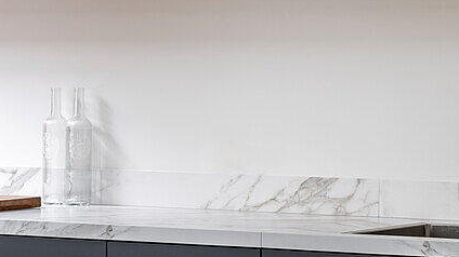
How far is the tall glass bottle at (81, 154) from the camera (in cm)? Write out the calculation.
Edge pixels: (80, 88), (79, 206)
True size ≈ 36.2 cm
Size in pixels = √((80 − 79)² + (206 − 88)²) = 118 px
Focal length ≈ 1340 px
Distance = focal length × true size ÷ size in pixels = 1340 × 36.2 ÷ 118 = 411.1 cm
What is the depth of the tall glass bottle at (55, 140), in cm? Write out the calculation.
Edge pixels: (55, 88), (54, 205)
True size ≈ 36.2 cm
Size in pixels = √((55 − 54)² + (205 − 88)²) = 117 px
Distance = focal length × true size ÷ size in pixels = 1340 × 36.2 ÷ 117 = 414.6 cm
